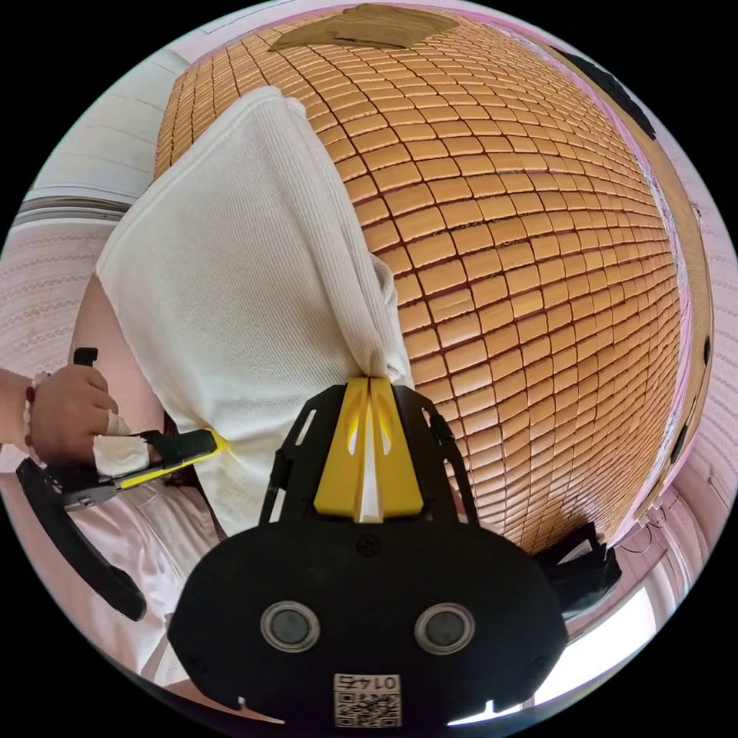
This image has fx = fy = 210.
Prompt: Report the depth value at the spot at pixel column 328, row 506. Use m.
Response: The spot at pixel column 328, row 506 sits about 0.06m away.

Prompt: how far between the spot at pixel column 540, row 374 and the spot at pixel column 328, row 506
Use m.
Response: Approximately 0.22m.

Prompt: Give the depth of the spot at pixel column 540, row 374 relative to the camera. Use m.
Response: Approximately 0.17m.

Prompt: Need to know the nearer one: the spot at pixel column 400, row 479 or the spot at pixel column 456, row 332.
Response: The spot at pixel column 400, row 479, by the look of it.

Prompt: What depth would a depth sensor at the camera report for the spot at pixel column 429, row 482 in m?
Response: Approximately 0.06m.

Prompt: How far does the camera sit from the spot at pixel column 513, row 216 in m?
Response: The spot at pixel column 513, row 216 sits about 0.13m away.

